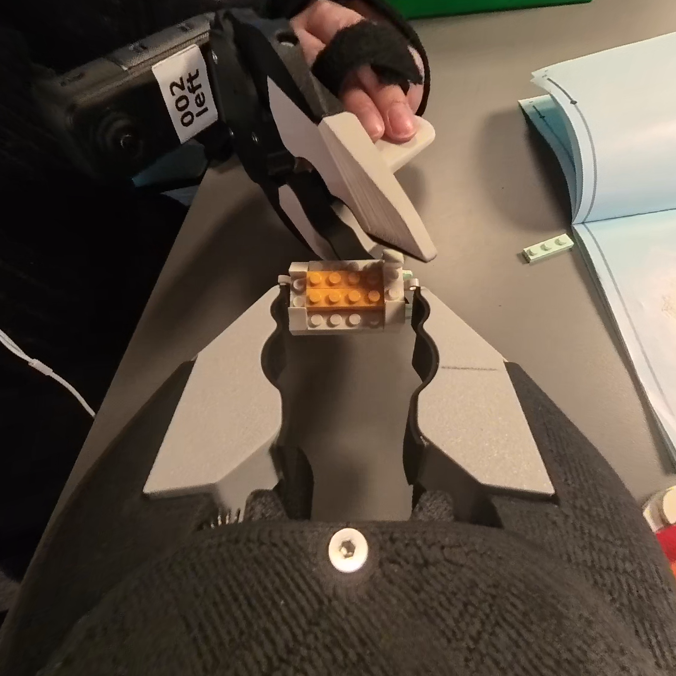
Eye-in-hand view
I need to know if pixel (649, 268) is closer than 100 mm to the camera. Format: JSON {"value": false}
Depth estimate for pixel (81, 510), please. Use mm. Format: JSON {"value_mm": 63}
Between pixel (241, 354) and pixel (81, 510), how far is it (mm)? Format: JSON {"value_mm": 46}
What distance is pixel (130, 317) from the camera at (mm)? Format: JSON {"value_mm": 260}
